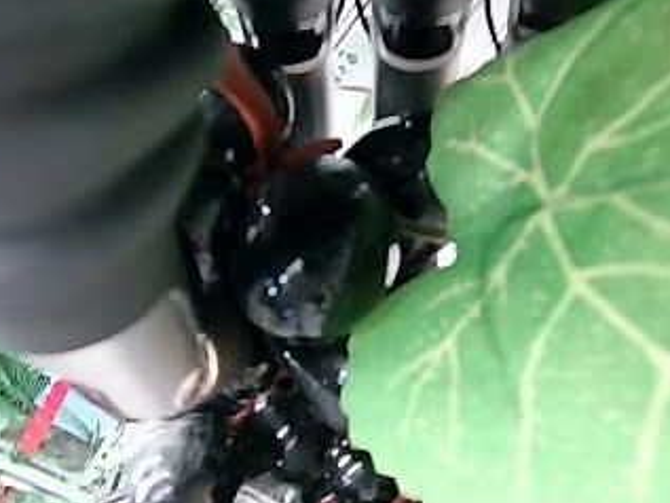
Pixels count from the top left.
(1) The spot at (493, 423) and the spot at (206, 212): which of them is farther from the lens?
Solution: spot at (206, 212)
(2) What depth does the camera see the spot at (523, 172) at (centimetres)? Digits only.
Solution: 7.4
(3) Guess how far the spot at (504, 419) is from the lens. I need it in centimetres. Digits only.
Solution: 6.7
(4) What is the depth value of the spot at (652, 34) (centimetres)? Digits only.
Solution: 6.9
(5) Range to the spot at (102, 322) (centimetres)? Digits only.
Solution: 7.8
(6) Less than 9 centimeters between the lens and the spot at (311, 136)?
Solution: No.
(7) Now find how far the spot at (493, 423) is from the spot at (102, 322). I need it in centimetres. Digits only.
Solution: 4.6
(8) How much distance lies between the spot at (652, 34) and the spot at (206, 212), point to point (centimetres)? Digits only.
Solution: 6.0
